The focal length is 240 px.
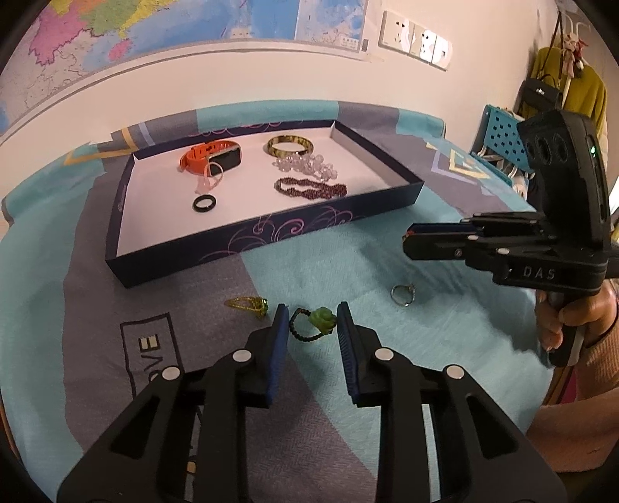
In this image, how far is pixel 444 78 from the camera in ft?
1.444

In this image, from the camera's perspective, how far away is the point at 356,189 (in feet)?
0.828

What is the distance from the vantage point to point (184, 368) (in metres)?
0.112

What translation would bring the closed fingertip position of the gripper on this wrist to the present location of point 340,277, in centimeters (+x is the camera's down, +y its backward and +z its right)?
(-1.4, -4.2, 2.2)

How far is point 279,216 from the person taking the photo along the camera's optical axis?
6.54 inches

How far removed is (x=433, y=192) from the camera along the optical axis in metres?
0.283

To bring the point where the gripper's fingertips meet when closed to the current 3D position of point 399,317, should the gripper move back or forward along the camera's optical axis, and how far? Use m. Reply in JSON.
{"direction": "forward", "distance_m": 0.024}

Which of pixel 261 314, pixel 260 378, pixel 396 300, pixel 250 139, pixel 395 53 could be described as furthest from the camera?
pixel 395 53

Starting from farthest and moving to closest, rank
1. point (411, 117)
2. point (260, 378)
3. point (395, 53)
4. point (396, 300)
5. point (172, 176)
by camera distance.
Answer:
point (411, 117) → point (395, 53) → point (172, 176) → point (396, 300) → point (260, 378)

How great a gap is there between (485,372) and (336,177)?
0.796ft

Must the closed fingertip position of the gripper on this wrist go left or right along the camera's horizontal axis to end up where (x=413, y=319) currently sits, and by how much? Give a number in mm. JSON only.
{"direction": "right", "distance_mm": 74}

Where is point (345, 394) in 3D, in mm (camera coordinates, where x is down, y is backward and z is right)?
(82, -116, 19)

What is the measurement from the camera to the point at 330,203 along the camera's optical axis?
18.3 centimetres

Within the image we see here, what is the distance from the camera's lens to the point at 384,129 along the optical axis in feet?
1.533

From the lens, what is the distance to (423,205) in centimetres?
25.5

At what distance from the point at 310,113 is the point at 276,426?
1.419ft

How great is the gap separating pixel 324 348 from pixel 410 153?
0.353 m

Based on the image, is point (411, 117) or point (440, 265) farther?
point (411, 117)

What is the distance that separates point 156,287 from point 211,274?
4.4 centimetres

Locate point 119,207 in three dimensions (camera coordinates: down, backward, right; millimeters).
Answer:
(-37, -157, -168)

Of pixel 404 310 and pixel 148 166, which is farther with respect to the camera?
pixel 148 166

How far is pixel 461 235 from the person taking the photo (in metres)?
0.134

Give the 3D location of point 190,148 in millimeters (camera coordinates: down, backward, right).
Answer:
(-129, -254, -154)

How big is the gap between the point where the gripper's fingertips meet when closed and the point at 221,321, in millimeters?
58

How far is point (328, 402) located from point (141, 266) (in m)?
0.147

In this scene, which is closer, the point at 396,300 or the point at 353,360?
the point at 353,360

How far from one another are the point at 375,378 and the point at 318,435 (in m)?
0.065
